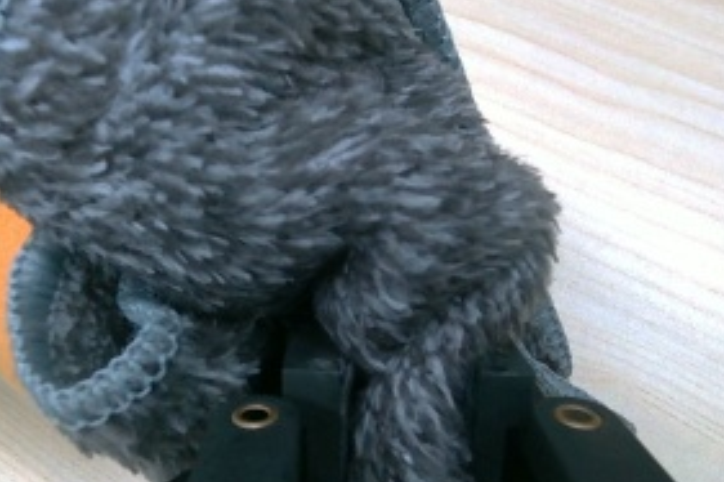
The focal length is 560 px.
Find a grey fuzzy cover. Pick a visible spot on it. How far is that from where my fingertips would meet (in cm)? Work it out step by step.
Where the fingertips would meet: pixel (380, 323), depth ≈ 11.2 cm
Grey fuzzy cover: pixel (225, 132), depth ≈ 7.3 cm
Forward = object depth − fingertip depth = 7.3 − 11.2 = -3.9 cm
Right of the fingertips ≈ -2.3 cm
Down from the fingertips ≈ -2.7 cm
Straight-line distance = √(forward² + right² + down²) = √((-3.9)² + (-2.3)² + (-2.7)²) = 5.3 cm
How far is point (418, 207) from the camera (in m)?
0.076
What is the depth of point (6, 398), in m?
0.188
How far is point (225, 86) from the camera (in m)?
0.072
